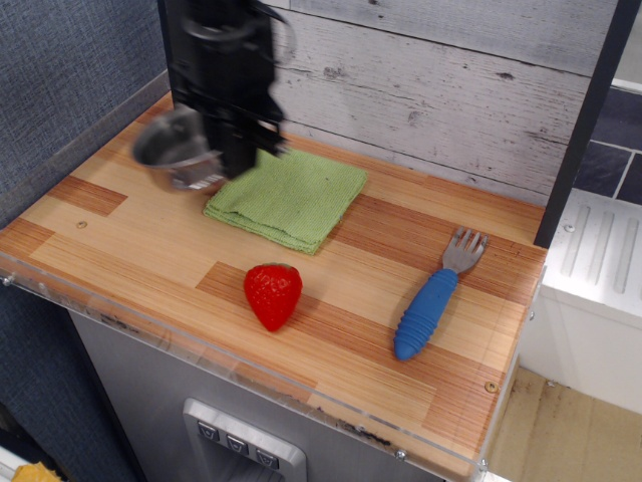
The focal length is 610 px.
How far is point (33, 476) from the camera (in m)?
0.256
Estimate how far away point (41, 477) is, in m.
0.255
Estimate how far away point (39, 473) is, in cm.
25.7
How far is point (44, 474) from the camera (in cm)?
25.6
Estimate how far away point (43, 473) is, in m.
0.256
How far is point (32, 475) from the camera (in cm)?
25.6
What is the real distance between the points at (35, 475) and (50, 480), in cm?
0.7
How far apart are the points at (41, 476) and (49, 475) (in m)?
0.003
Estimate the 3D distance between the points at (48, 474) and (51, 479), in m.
0.003
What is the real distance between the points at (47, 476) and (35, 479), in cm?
0.5
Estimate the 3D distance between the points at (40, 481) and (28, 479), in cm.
0.6
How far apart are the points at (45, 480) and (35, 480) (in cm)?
0.4
